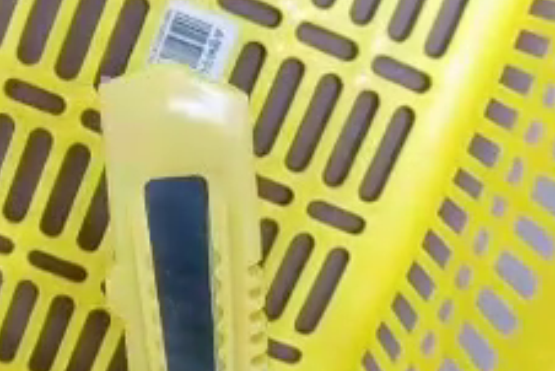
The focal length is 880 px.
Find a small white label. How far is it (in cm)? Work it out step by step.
Position in the image: (195, 40)
Opposite edges: (161, 28), (230, 53)
Apparent span = √((230 − 161)² + (53 − 28)²) = 73 px
Real span ≈ 2.4 cm
Distance from the camera = focal length × real span ÷ apparent span = 880 × 2.4 ÷ 73 = 28.9 cm
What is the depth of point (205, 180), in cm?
11.8
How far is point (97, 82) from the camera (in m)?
0.292
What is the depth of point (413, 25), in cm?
28.5
